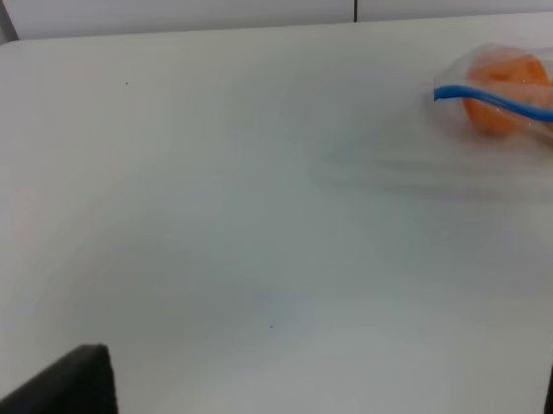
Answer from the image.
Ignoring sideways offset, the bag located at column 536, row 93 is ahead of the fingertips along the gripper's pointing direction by 34.1 cm.
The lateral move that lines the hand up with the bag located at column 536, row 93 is 15.6 cm right.
